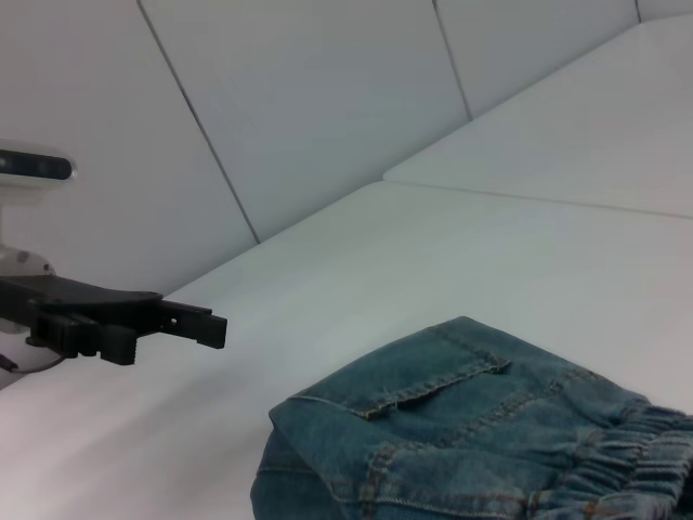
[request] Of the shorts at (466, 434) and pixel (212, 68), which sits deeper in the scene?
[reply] pixel (212, 68)
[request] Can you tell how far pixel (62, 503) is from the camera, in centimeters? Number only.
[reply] 50.9
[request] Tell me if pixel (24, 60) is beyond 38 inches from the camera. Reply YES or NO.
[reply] NO
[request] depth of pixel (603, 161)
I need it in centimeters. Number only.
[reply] 68.6
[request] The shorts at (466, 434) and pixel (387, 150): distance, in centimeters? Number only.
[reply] 65.5
